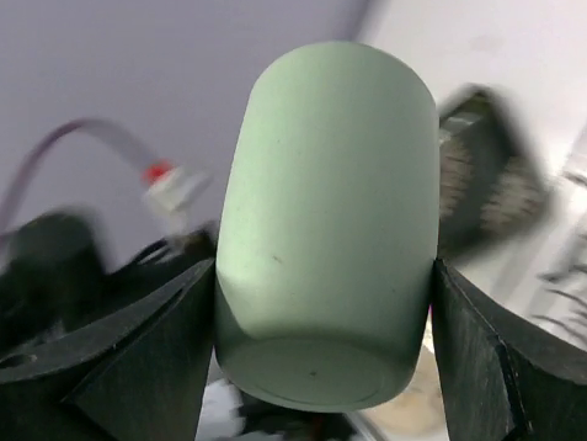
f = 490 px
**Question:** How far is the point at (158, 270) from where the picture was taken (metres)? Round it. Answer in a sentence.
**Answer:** Along the camera's viewing axis, the point at (158, 270) is 0.43 m out.

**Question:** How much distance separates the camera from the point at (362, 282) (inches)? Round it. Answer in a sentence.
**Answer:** In camera coordinates, the point at (362, 282) has a depth of 4 in.

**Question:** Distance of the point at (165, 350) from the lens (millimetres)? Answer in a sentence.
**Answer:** The range from the camera to the point at (165, 350) is 104 mm.

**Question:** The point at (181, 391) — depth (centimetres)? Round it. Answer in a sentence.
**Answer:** From the lens, the point at (181, 391) is about 11 cm away.

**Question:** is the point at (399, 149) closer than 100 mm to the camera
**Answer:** Nope.

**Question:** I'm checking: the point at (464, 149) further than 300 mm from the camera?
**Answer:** Yep.

